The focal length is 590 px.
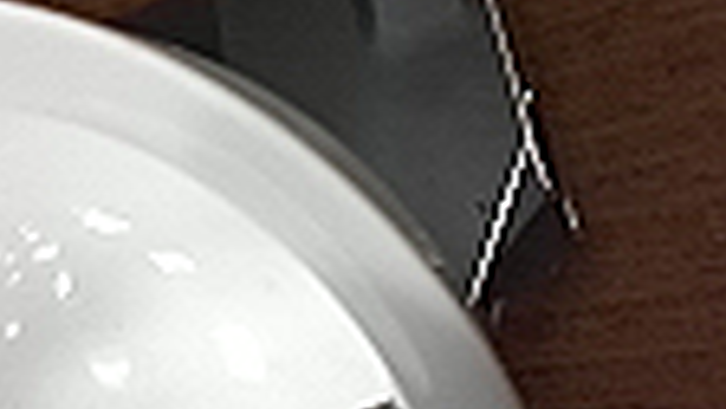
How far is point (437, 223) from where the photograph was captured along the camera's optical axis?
43.3 cm

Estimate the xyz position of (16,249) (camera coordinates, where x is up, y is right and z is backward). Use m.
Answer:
(-0.012, -0.092, -0.153)

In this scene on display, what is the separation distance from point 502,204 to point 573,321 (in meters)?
0.17

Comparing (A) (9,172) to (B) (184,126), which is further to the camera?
(A) (9,172)

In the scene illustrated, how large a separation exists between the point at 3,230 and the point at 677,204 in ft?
1.73

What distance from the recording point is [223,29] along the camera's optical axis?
505mm

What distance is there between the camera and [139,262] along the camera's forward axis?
153 millimetres

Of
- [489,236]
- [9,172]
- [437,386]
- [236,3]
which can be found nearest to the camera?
[437,386]

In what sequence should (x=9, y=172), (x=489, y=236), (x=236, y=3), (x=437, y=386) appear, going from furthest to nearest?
(x=236, y=3) > (x=489, y=236) > (x=9, y=172) > (x=437, y=386)

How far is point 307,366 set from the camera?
0.502ft

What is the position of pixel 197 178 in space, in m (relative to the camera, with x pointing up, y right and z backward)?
(0.006, -0.036, -0.124)

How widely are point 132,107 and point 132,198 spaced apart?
35 mm

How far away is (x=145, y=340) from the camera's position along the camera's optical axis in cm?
15.4

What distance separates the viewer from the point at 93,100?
0.12 m

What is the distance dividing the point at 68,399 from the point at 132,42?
98mm

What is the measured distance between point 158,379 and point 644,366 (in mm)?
525

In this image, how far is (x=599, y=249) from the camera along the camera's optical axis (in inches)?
20.43

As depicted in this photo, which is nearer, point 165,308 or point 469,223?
point 165,308

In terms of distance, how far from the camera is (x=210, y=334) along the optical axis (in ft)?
0.51

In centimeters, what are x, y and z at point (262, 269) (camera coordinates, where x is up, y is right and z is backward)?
(-1.7, -2.6, -15.0)

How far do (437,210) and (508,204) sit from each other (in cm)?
5.1

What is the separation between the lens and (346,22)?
469 mm

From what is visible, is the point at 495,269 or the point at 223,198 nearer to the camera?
the point at 223,198
